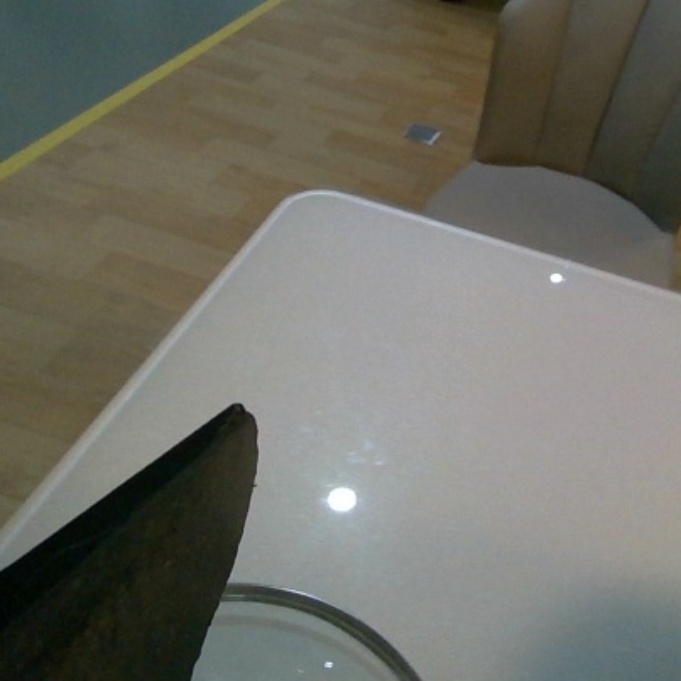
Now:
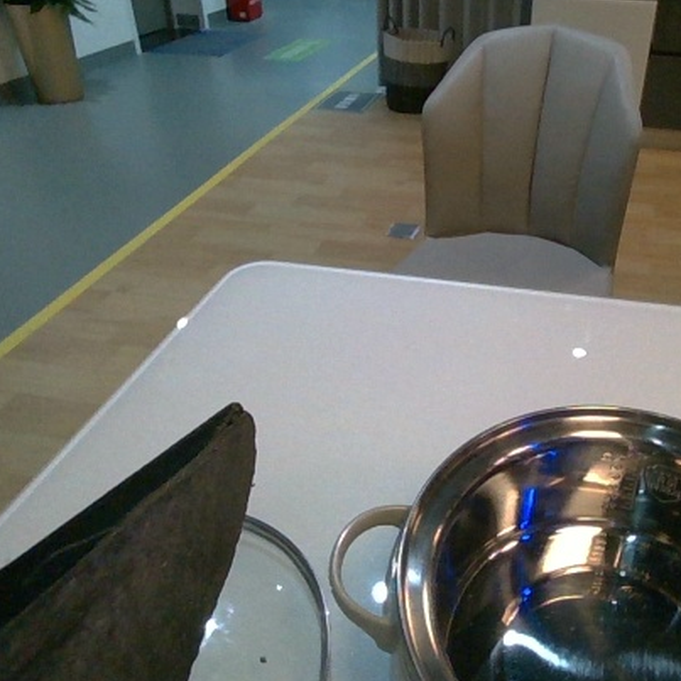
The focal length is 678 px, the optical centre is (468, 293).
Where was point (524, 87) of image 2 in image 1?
[621, 8]
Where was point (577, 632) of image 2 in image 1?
out of view
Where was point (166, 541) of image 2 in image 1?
on the gripper
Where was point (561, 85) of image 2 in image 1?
[665, 15]
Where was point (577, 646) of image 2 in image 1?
out of view
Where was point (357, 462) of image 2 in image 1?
[477, 515]
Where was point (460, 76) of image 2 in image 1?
out of view
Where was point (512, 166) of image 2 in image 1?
[586, 98]
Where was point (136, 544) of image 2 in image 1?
on the gripper
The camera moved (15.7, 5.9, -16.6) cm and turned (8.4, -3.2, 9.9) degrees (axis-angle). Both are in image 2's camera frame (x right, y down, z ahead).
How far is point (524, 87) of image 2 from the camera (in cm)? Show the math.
Match in image 1: (621, 8)
Lens distortion: small
With the camera's turn undone = (621, 8) rotated by (-8.4, 3.2, -9.9) degrees = (611, 92)
Parallax in x = 611 - 524 = 87 px
Pixels from centre = 611 - 468 = 143 px
Depth = (focal length * move right - pixels from centre * move ahead) / parallax = (678 * 15.7 - 143 * (-16.6)) / 87 = (10644.6 - (-2373.8)) / 87 = 13018.4 / 87 = 149.6 cm
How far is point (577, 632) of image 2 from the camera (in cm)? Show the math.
Match in image 1: out of view, so can't triangulate
Depth ~ 40.7 cm
